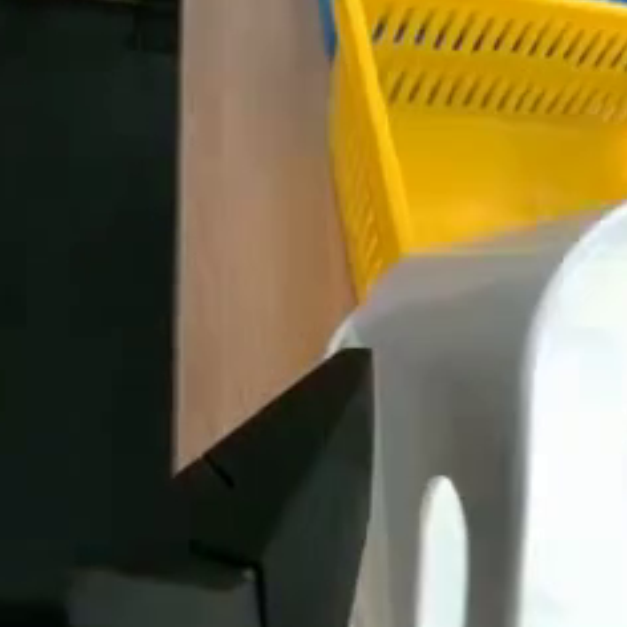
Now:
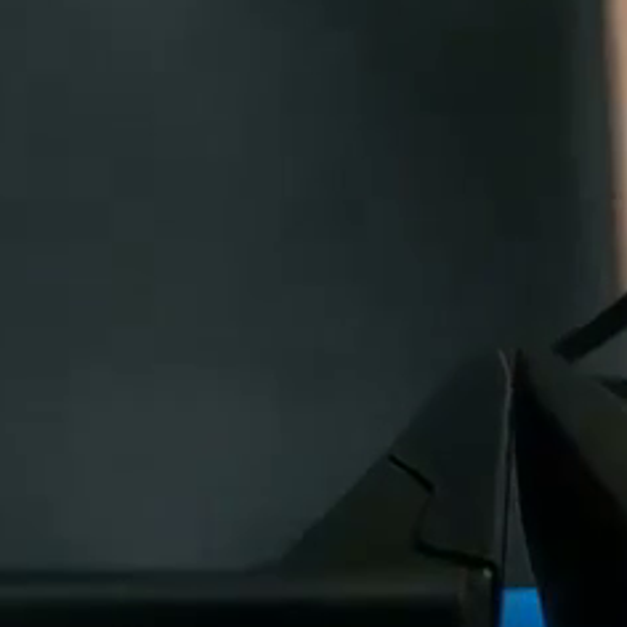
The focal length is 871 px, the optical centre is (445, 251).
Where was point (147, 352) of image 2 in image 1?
out of view
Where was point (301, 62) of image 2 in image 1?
out of view
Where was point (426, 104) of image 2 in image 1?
out of view
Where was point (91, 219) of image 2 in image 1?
out of view
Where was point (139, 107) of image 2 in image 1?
out of view
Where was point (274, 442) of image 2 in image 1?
out of view
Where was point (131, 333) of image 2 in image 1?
out of view
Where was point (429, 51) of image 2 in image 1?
out of view
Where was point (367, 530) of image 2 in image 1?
on the gripper
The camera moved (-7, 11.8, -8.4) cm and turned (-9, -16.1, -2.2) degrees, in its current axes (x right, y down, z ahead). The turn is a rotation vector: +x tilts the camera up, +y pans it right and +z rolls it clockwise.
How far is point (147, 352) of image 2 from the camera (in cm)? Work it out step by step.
In image 1: out of view, so can't triangulate
Depth by eye: about 39.5 cm
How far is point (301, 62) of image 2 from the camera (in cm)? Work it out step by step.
In image 1: out of view, so can't triangulate
Depth by eye: about 45.6 cm
